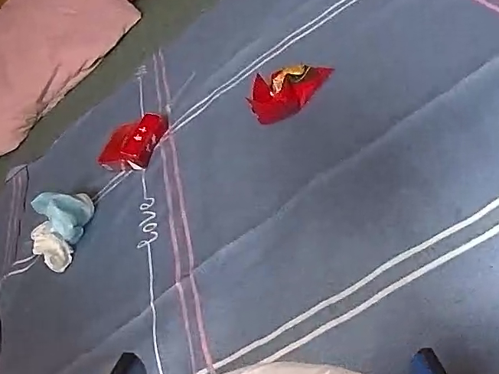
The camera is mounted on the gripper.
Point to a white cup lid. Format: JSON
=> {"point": null}
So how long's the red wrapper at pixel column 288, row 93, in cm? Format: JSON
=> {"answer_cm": 6.4}
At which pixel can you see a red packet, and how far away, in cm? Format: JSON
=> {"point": [132, 141], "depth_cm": 49.4}
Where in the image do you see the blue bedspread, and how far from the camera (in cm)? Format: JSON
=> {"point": [403, 170], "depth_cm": 29.3}
